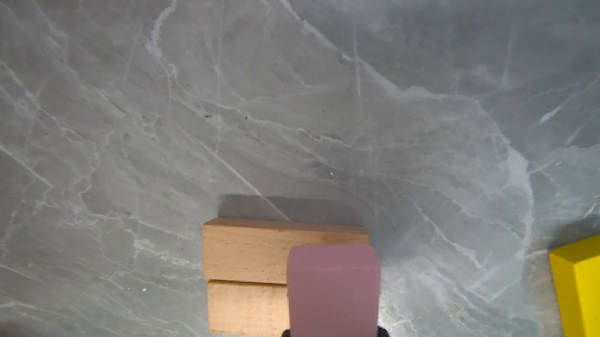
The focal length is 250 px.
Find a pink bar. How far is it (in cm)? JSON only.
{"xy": [332, 273], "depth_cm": 7.6}
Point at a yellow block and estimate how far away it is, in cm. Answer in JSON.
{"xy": [597, 267], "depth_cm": 11.1}
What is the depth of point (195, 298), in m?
0.132
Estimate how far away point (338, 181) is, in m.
0.121
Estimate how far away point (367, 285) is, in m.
0.078
